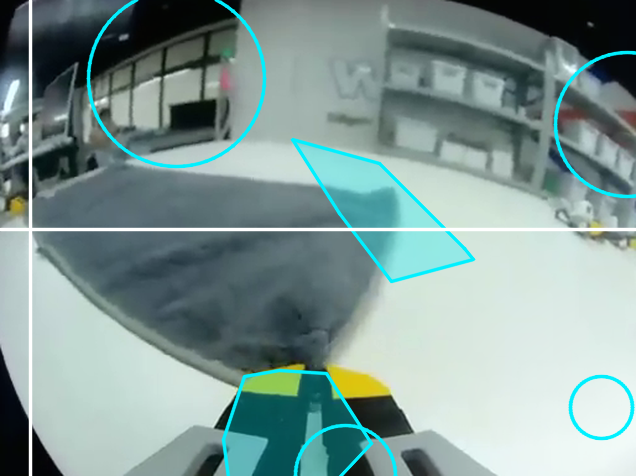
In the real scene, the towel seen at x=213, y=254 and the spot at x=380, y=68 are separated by 9.2 ft, point to point.
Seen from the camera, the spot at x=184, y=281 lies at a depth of 0.6 ft.
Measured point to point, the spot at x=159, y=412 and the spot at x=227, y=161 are 2.1 ft apart.
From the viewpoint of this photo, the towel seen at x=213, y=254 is 0.7 ft away.
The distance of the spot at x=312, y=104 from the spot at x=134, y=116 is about 12.7 ft.
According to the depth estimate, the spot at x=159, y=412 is 0.3 ft from the camera.
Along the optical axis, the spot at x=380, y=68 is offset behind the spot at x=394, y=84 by 1.5 ft.
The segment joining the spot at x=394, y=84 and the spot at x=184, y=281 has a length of 7.1 ft.
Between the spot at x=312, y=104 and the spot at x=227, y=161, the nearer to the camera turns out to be the spot at x=227, y=161.
